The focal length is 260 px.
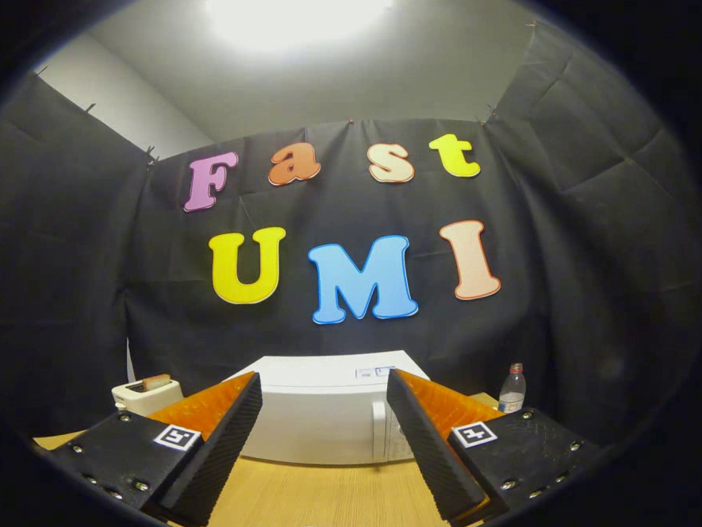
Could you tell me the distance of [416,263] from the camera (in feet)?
2.68

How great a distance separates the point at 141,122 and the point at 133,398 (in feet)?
7.43

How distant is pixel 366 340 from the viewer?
30.62 inches

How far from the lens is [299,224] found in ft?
2.98

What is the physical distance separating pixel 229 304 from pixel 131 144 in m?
1.14

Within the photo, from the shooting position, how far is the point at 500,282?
738 mm

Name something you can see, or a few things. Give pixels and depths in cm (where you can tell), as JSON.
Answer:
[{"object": "wooden table", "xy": [320, 499]}, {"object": "white microwave", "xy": [320, 412], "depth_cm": 36.6}, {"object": "clear plastic bottle", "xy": [512, 390]}, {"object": "white toaster", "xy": [148, 394], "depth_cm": 41.0}]

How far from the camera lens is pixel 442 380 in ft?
2.27

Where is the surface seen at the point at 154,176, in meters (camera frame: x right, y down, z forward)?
(-0.996, -0.533, 0.984)

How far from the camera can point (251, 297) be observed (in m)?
0.84

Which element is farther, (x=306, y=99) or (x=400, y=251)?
(x=306, y=99)

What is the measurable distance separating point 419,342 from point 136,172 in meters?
1.51

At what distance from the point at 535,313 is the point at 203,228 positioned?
1.27 m

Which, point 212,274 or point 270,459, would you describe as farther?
point 212,274

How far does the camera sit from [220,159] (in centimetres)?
102.1

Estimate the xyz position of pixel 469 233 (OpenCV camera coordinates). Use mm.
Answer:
(398, -116, 806)

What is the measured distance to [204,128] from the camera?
2.16 meters

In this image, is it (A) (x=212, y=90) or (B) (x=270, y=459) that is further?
(A) (x=212, y=90)
